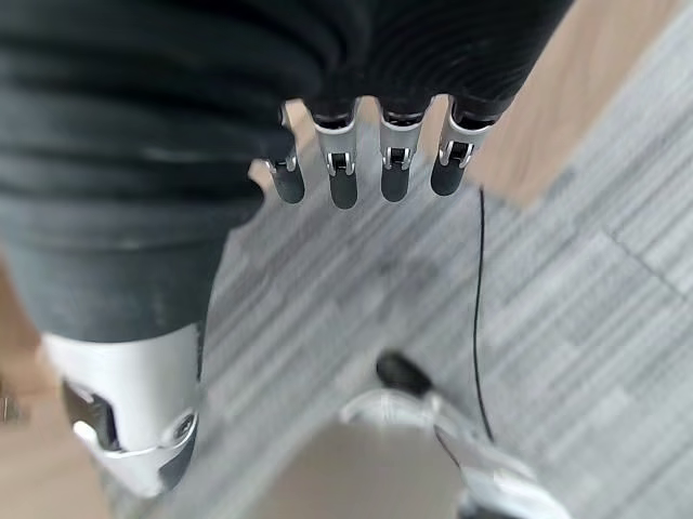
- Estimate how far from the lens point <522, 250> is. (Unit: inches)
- Roughly 24.2 inches.
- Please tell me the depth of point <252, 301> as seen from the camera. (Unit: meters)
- About 0.725 meters.
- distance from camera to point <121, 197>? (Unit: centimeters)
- I'd say 5.2 centimeters.
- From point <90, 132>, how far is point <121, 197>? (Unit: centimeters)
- Best guess: 0.9 centimeters.
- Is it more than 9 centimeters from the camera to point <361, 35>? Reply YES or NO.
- NO
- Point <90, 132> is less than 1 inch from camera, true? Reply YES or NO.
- NO
